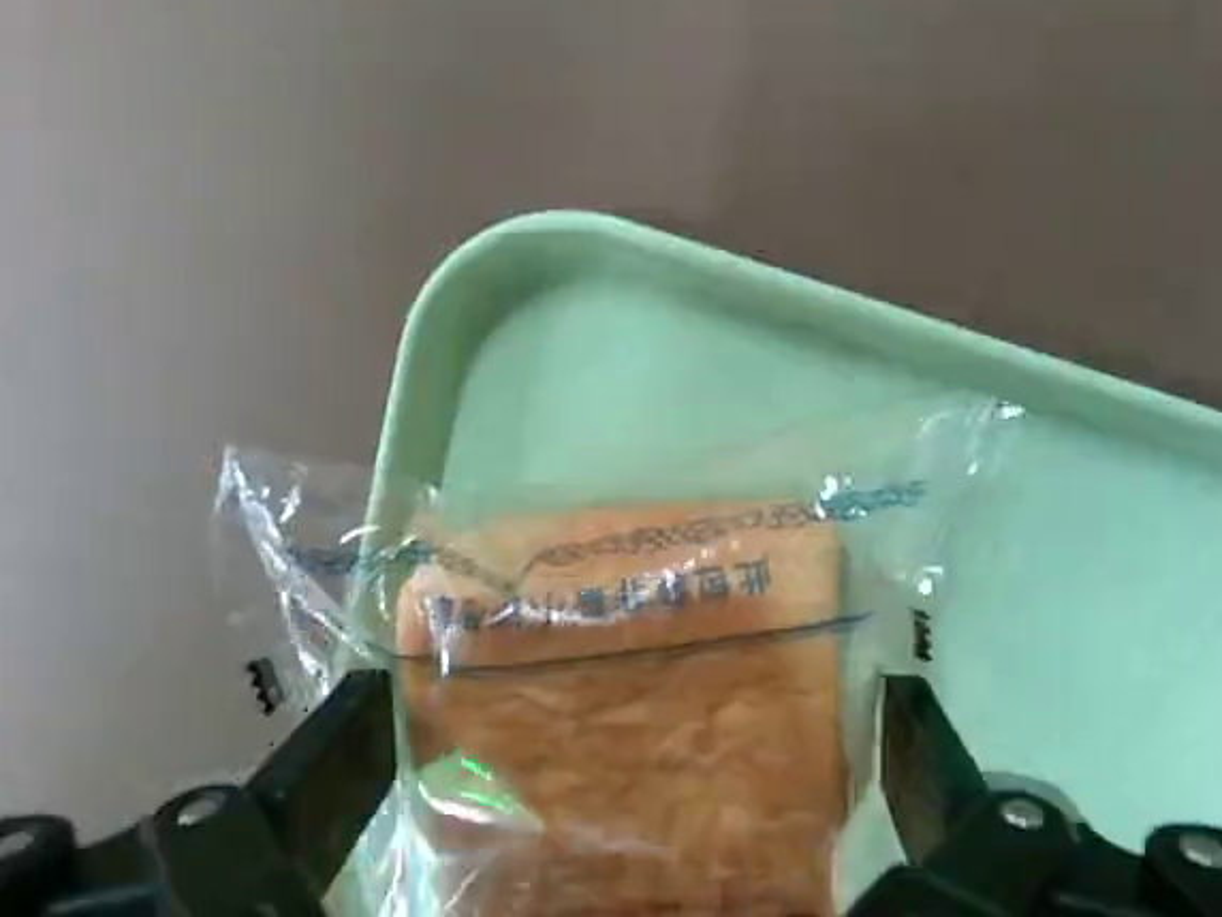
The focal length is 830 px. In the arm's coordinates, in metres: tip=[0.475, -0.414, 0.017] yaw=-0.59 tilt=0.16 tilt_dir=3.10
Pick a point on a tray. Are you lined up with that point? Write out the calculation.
Tray: pixel (1150, 638)
Where the gripper would land: (643, 684)
Error right in the image ~ 0.095 m
Error up in the image ~ 0.008 m
Image right, in the arm's axes = (cos(yaw), sin(yaw)) = (cos(-0.59), sin(-0.59)) = (0.831, -0.556)
Image up, in the arm's axes = (-sin(yaw), cos(yaw)) = (0.556, 0.831)
Move = error right * image right + error up * image up = 0.095 * (0.831, -0.556) + 0.008 * (0.556, 0.831) = (0.083, -0.046) m
Target = tip + move = (0.475, -0.414) + (0.083, -0.046) = (0.558, -0.460) m
Length of the move = sqrt(0.083**2 + (-0.046)**2) = 0.095 m
Lined up (within 0.02 m)? 0.095 >= 0.02, so no
